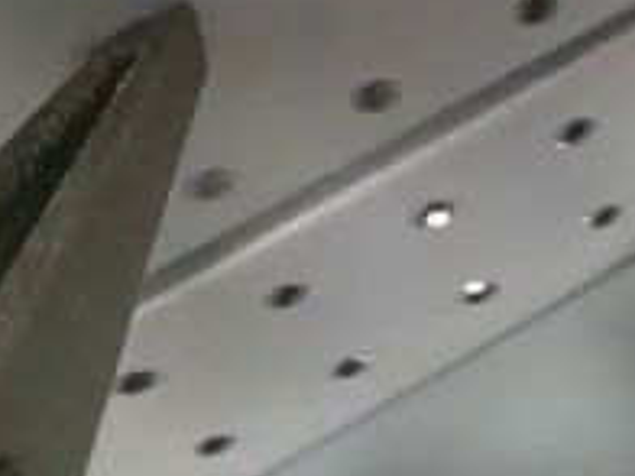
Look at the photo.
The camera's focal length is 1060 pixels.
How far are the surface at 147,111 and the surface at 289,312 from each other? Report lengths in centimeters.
6.0 centimetres
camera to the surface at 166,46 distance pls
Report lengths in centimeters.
11.9 centimetres
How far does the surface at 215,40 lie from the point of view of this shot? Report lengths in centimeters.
12.9 centimetres
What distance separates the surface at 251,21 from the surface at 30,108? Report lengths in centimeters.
2.7 centimetres
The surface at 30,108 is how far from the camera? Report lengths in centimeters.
12.8 centimetres
